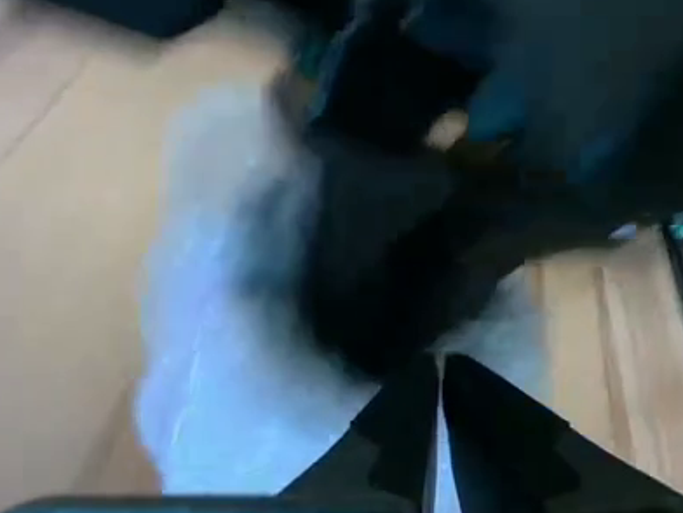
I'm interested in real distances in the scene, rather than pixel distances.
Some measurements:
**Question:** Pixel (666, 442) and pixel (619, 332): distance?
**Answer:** approx. 0.069m

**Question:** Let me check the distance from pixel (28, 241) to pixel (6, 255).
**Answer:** approx. 0.011m

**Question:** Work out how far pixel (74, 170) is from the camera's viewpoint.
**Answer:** approx. 0.274m

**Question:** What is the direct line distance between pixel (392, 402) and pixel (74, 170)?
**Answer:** approx. 0.241m

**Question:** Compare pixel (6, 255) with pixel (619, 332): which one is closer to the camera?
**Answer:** pixel (6, 255)

